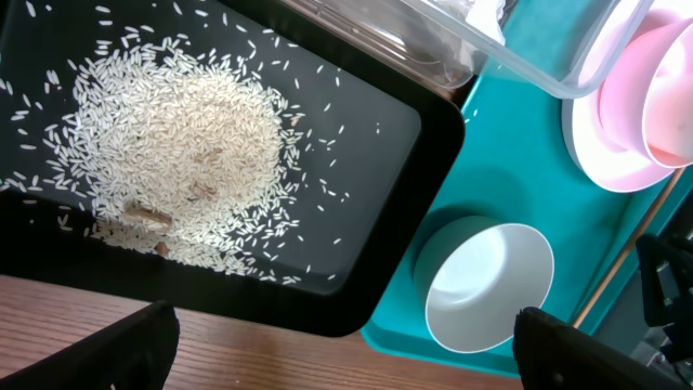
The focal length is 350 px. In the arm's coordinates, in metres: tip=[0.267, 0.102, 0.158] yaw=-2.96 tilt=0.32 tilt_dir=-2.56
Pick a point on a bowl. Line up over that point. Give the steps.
Bowl: at (484, 261)
Going straight down, the gripper lands at: (276, 168)
Gap right in the image ≈ 0.187 m
Gap up in the image ≈ -0.101 m
Image right, in the arm's axes = (cos(yaw), sin(yaw)) = (cos(-2.96), sin(-2.96)) = (-0.984, -0.181)
Image up, in the arm's axes = (-sin(yaw), cos(yaw)) = (0.181, -0.984)
Move = gap right × image right + gap up × image up = 0.187 × (-0.984, -0.181) + (-0.101) × (0.181, -0.984) = (-0.202, 0.066) m
New position = tip + move = (0.267, 0.102) + (-0.202, 0.066) = (0.065, 0.168) m
Distance to move = √((-0.202)² + 0.066²) = 0.213 m
Lined up already (within 0.02 m)? 0.213 ≥ 0.02, so no
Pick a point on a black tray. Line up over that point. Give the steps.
Black tray: at (393, 164)
Going straight down, the gripper lands at: (276, 168)
Gap right in the image ≈ 0.090 m
Gap up in the image ≈ -0.003 m
Image right, in the arm's axes = (cos(yaw), sin(yaw)) = (cos(-2.96), sin(-2.96)) = (-0.984, -0.181)
Image up, in the arm's axes = (-sin(yaw), cos(yaw)) = (0.181, -0.984)
Move = gap right × image right + gap up × image up = 0.090 × (-0.984, -0.181) + (-0.003) × (0.181, -0.984) = (-0.089, -0.013) m
New position = tip + move = (0.267, 0.102) + (-0.089, -0.013) = (0.178, 0.089) m
Distance to move = √((-0.089)² + (-0.013)²) = 0.090 m
Lined up already (within 0.02 m)? 0.090 ≥ 0.02, so no
